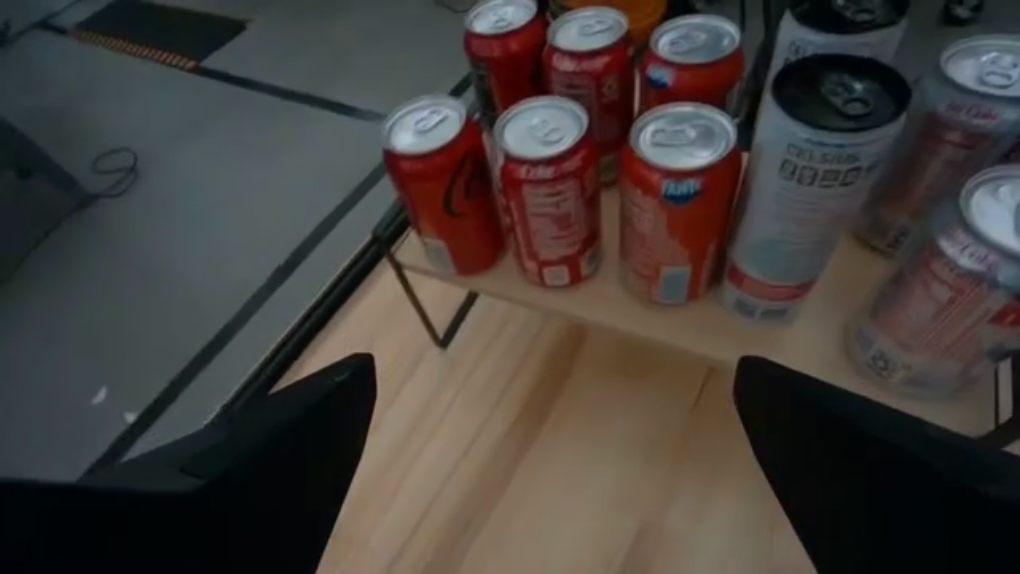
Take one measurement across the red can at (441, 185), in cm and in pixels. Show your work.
Real span ≈ 12.4 cm
Endpoints: (421, 97), (461, 272)
Span in the image = √((461 - 421)² + (272 - 97)²) = 180 px
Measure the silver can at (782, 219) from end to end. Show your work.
Real span ≈ 15.3 cm
Endpoints: (738, 313), (859, 58)
Span in the image = √((859 - 738)² + (313 - 58)²) = 282 px
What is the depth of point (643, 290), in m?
0.342
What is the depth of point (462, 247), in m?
0.366
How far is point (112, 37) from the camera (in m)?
3.154
